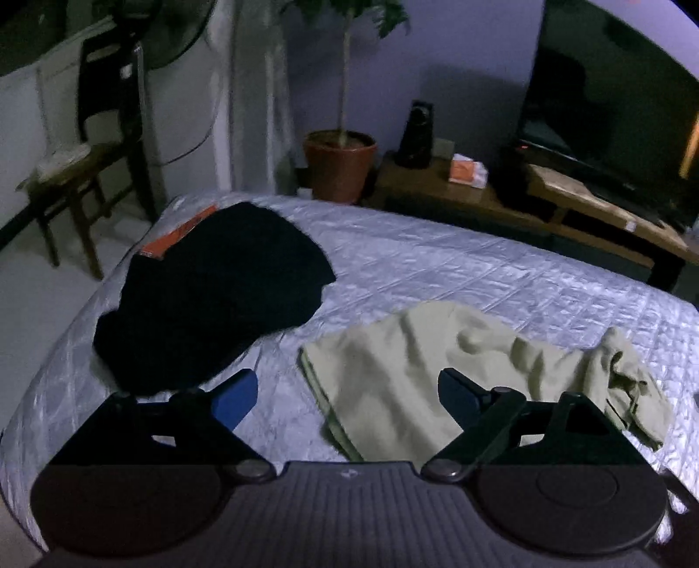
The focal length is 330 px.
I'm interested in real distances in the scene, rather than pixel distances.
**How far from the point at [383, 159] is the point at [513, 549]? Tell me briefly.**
Somewhere around 1284 millimeters.

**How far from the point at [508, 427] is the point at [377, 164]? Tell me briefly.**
Somewhere around 1262 millimeters.

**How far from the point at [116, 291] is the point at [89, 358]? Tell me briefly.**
Somewhere around 126 millimeters.

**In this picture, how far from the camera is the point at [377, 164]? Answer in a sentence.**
Its depth is about 1208 millimeters.

